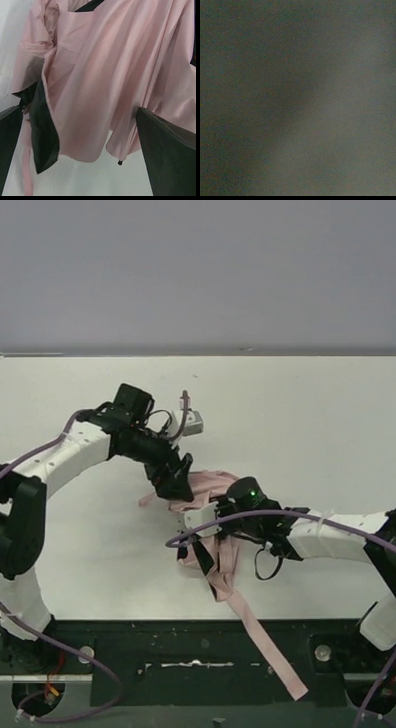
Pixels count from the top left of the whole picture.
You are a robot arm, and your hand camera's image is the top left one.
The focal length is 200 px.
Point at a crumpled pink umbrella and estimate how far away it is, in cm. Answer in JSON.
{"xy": [119, 76], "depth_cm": 13.0}
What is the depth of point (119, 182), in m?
0.264
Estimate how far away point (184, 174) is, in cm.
7.7
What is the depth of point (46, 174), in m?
0.232
